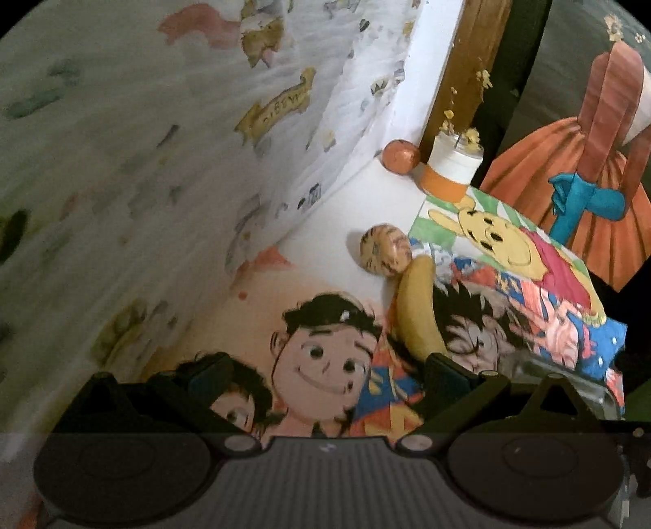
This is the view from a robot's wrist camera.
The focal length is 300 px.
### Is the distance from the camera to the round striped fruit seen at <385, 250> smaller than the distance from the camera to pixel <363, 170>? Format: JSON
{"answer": true}

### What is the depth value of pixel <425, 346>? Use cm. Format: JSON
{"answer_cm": 22.5}

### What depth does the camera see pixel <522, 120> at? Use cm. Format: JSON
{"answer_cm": 54.1}

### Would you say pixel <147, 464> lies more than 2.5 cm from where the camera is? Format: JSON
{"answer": true}

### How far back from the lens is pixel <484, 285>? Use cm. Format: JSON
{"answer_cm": 32.9}

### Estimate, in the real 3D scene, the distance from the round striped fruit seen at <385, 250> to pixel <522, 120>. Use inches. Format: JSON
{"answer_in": 24.0}

